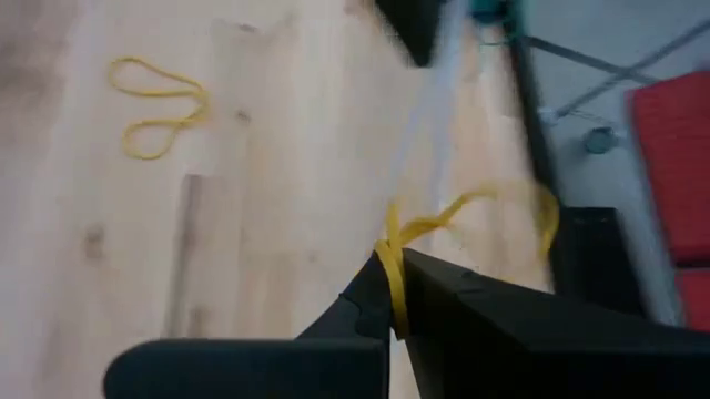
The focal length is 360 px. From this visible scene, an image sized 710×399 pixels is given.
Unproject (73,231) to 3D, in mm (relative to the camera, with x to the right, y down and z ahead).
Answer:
(-191, 20, 239)

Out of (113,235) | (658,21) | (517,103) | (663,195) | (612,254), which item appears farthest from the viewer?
(658,21)

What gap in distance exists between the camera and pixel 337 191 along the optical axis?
0.32m

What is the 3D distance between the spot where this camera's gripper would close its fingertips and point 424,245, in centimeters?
23.6

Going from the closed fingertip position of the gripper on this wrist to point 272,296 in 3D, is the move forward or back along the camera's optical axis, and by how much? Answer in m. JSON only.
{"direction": "forward", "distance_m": 0.164}

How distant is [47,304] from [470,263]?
0.33 m

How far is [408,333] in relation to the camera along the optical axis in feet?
0.25

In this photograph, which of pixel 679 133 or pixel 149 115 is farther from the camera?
pixel 679 133

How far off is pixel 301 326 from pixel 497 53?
1.356ft

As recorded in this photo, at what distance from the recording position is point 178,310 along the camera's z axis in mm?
247

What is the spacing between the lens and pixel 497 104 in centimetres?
43.5

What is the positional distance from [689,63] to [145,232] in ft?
8.95

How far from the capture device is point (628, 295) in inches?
24.66

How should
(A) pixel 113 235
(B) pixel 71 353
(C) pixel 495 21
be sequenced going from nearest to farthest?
(B) pixel 71 353
(A) pixel 113 235
(C) pixel 495 21

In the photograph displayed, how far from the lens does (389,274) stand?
0.09m

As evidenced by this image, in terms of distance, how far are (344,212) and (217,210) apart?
104 millimetres

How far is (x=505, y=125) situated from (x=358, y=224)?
236 mm

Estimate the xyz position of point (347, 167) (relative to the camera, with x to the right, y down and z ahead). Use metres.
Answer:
(-0.008, -0.031, 0.332)

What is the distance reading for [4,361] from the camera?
0.682 ft

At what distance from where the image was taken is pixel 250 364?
0.04 metres

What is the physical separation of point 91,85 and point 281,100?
0.476ft

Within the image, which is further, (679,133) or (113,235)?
(679,133)

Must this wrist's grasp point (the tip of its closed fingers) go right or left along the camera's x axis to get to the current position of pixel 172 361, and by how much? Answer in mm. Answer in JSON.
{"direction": "left", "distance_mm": 29}

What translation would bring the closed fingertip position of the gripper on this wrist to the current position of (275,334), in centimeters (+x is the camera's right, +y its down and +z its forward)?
(-7.1, 8.0, 15.7)

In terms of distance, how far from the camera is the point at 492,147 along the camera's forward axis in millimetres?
409

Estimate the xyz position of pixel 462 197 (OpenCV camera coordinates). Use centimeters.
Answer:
(10.9, -0.3, 37.1)

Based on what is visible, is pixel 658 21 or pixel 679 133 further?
pixel 658 21
